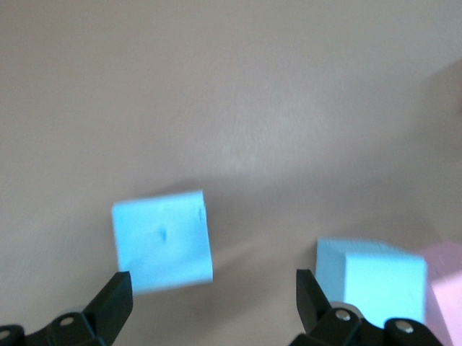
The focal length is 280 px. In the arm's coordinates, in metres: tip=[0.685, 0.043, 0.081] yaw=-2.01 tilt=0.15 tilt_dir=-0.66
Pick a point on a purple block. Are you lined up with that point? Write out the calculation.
Purple block: pixel (443, 256)
Spot straight below the gripper: (216, 245)
Gap right in the image ≈ 0.209 m
Gap up in the image ≈ -0.015 m
Image right, in the arm's axes = (cos(yaw), sin(yaw)) = (cos(-2.01), sin(-2.01)) = (-0.425, -0.905)
Image up, in the arm's axes = (-sin(yaw), cos(yaw)) = (0.905, -0.425)
Move = gap right × image right + gap up × image up = 0.209 × (-0.425, -0.905) + (-0.015) × (0.905, -0.425) = (-0.102, -0.183) m
Target = tip + move = (0.685, 0.043) + (-0.102, -0.183) = (0.583, -0.140) m
Distance to move = √((-0.102)² + (-0.183)²) = 0.210 m
Lined up (within 0.02 m)? 0.210 ≥ 0.02, so no
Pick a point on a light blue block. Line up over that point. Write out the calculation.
Light blue block: pixel (161, 234)
Spot straight below the gripper: (216, 245)
Gap right in the image ≈ -0.035 m
Gap up in the image ≈ 0.021 m
Image right, in the arm's axes = (cos(yaw), sin(yaw)) = (cos(-2.01), sin(-2.01)) = (-0.425, -0.905)
Image up, in the arm's axes = (-sin(yaw), cos(yaw)) = (0.905, -0.425)
Move = gap right × image right + gap up × image up = -0.035 × (-0.425, -0.905) + 0.021 × (0.905, -0.425) = (0.034, 0.023) m
Target = tip + move = (0.685, 0.043) + (0.034, 0.023) = (0.719, 0.066) m
Distance to move = √(0.034² + 0.023²) = 0.041 m
Lined up before moving (within 0.02 m)? 0.041 ≥ 0.02, so no
